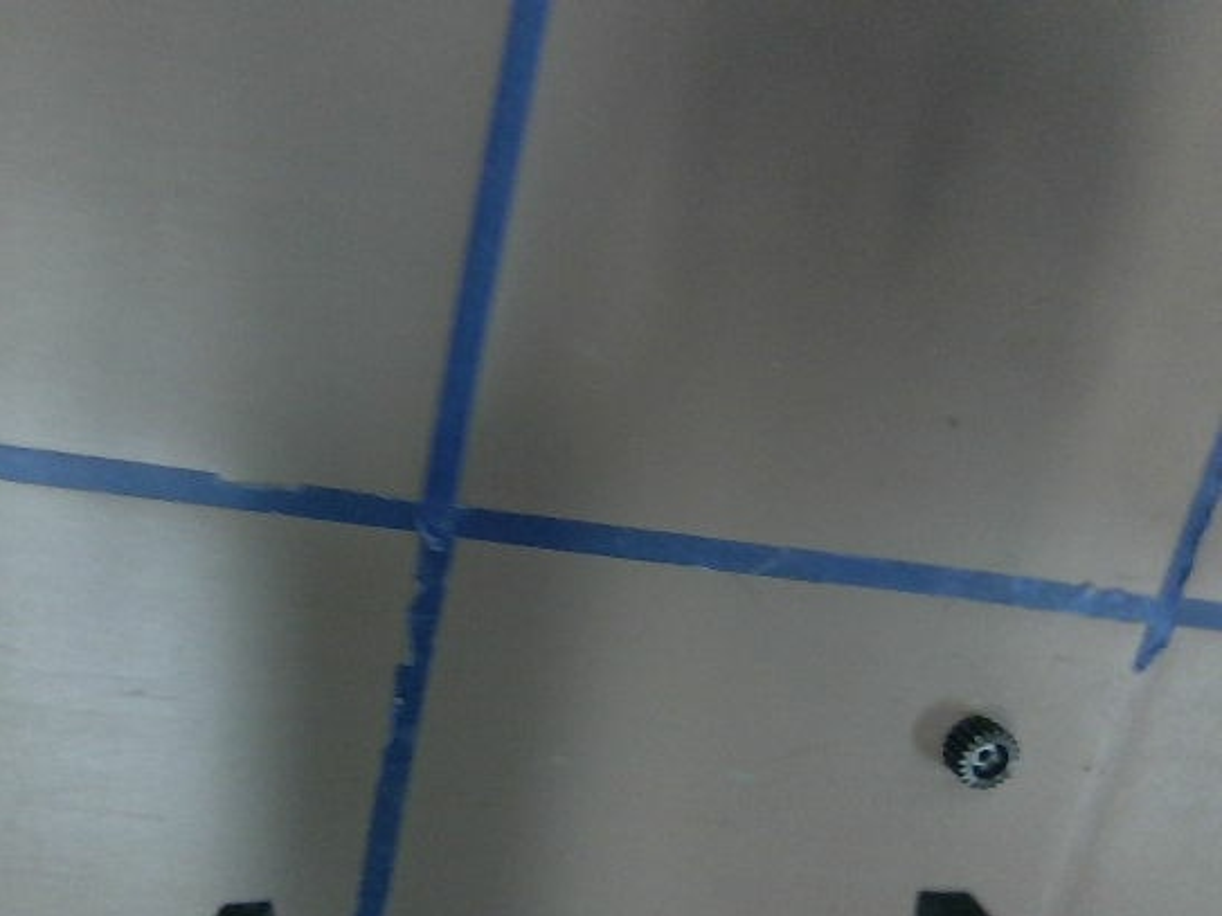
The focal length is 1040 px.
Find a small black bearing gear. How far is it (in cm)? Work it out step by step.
Location: (980, 752)
Endpoints: (959, 777), (1001, 728)
Size in the image = sqrt((1001 - 959)**2 + (777 - 728)**2) = 65 px
True size ~ 2.0 cm
Distance = focal length * true size / size in the image = 1040 * 2.0 / 65 = 32.0 cm
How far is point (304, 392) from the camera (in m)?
0.279
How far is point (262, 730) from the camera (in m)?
0.306
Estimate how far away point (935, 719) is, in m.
0.326
